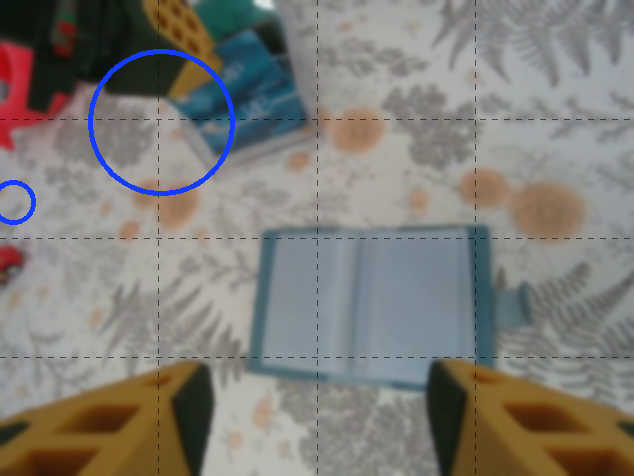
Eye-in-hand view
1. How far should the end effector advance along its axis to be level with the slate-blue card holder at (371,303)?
about 14.1 cm
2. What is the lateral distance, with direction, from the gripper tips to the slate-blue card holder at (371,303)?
right 3.5 cm
